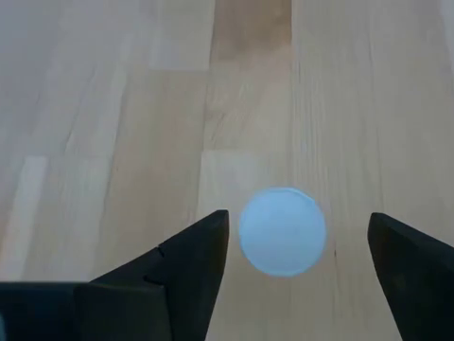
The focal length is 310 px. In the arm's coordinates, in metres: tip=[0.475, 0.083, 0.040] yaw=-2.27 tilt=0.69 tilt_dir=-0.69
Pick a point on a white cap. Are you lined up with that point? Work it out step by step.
White cap: at (283, 225)
Spot straight below the gripper: (300, 226)
Offset right in the image ≈ -0.007 m
Offset up in the image ≈ -0.003 m
Image right, in the arm's axes = (cos(yaw), sin(yaw)) = (cos(-2.27), sin(-2.27)) = (-0.644, -0.765)
Image up, in the arm's axes = (-sin(yaw), cos(yaw)) = (0.765, -0.644)
Move = offset right × image right + offset up × image up = -0.007 × (-0.644, -0.765) + (-0.003) × (0.765, -0.644) = (0.002, 0.007) m
Target = tip + move = (0.475, 0.083) + (0.002, 0.007) = (0.477, 0.090) m
Distance to move = √(0.002² + 0.007²) = 0.007 m
Lined up (within 0.02 m)? 0.007 < 0.02, so yes
